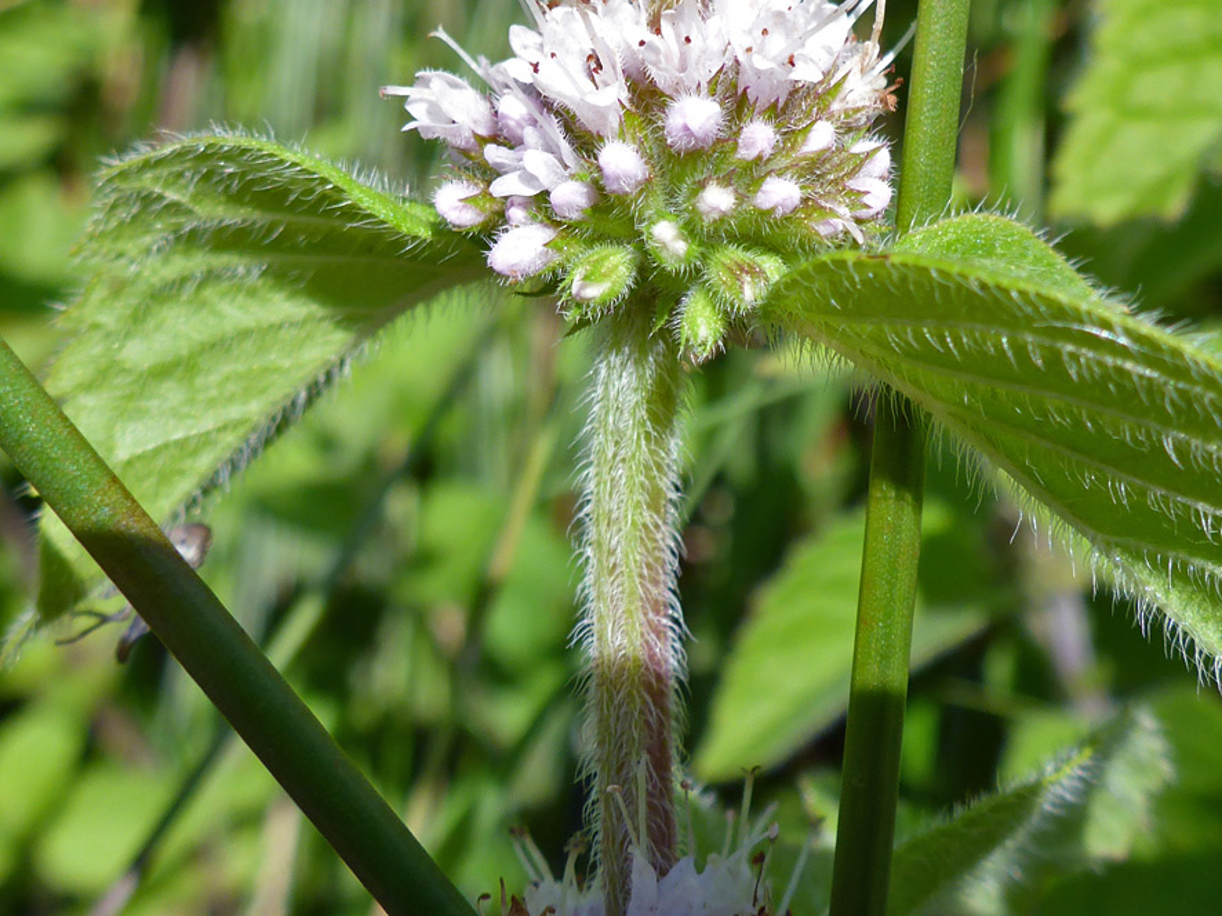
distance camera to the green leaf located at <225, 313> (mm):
80
